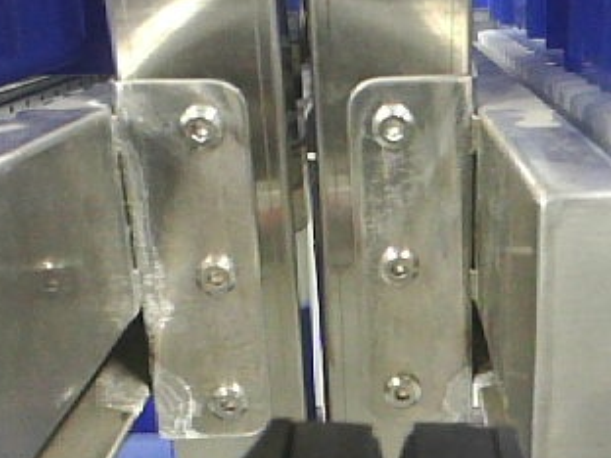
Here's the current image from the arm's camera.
(1) Which has the larger depth value, the spot at pixel (443, 429) or the spot at pixel (20, 427)?
Solution: spot at pixel (20, 427)
(2) Any idea how far the spot at pixel (361, 134) is from the spot at pixel (267, 163)? Use millimetres. No need to be exact. Just the number.
Solution: 30
(3) Tell me the distance from the viewpoint to the spot at pixel (451, 208). Use millimetres. No need to be exact. Just the number.
Solution: 302
(4) what is distance between the spot at pixel (433, 292) and the spot at pixel (20, 427)
Use millimetres. No need to be exact. Just the number.
Solution: 139
(5) The spot at pixel (433, 292) — depth? Use millimetres. No need to be exact. Just the number.
Solution: 311
(6) Need depth of the spot at pixel (361, 134) from the camera. Use millimetres. No need to be exact. Just the number.
Solution: 297
(7) Depth-wise, which is further back, the spot at pixel (580, 413) or the spot at pixel (267, 163)?
Solution: spot at pixel (267, 163)
